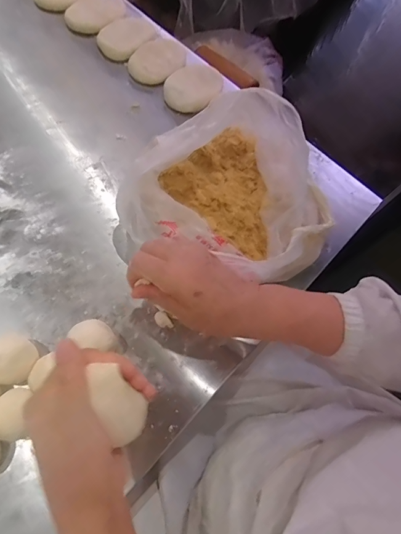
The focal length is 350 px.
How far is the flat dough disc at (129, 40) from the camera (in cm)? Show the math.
Edge pixels: (104, 55), (148, 20)
Physical span ≈ 9.6 cm
Apparent span = √((148 - 104)² + (55 - 20)²) = 56 px
Depth = focal length · physical span / apparent span = 350 · 9.6 / 56 = 60.0 cm
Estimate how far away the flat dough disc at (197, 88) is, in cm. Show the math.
Edge pixels: (163, 88), (222, 88)
Physical span ≈ 9.8 cm
Apparent span = 222 - 163 = 59 px
Depth = focal length · physical span / apparent span = 350 · 9.8 / 59 = 58.1 cm
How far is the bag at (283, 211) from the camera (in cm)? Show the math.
Edge pixels: (116, 205), (329, 205)
Physical span ≈ 27.3 cm
Apparent span = 329 - 116 = 213 px
Depth = focal length · physical span / apparent span = 350 · 27.3 / 213 = 44.9 cm
